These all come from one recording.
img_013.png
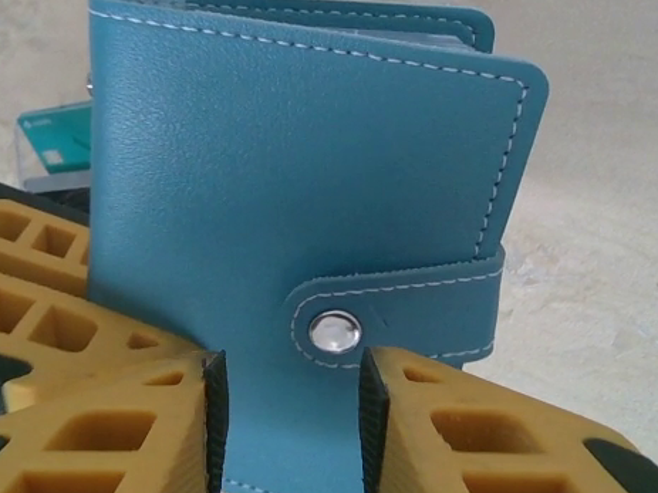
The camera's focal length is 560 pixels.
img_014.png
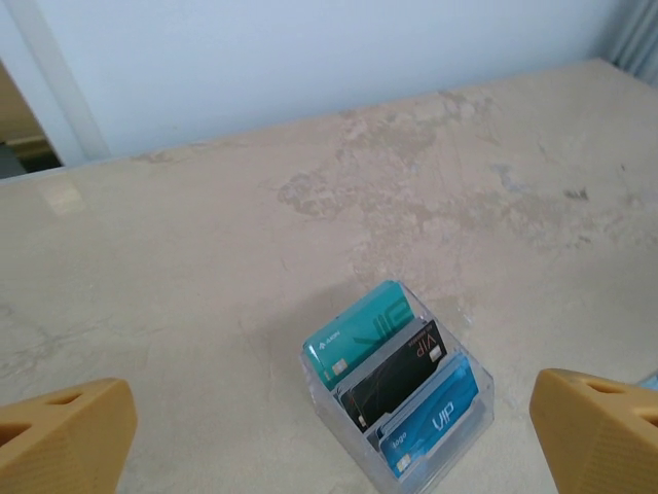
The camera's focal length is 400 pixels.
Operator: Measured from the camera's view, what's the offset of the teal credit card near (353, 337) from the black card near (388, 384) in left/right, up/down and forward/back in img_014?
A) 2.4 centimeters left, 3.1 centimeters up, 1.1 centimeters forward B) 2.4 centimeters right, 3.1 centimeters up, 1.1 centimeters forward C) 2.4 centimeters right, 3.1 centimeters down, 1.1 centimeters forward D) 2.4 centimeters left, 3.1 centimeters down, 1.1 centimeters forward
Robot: A
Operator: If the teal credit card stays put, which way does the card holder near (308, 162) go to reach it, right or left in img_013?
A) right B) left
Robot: B
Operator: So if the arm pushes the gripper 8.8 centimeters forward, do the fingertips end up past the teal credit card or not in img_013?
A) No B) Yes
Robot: A
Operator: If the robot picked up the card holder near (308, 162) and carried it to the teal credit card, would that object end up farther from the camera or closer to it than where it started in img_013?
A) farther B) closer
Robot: A
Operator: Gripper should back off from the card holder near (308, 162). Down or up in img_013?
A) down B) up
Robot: A
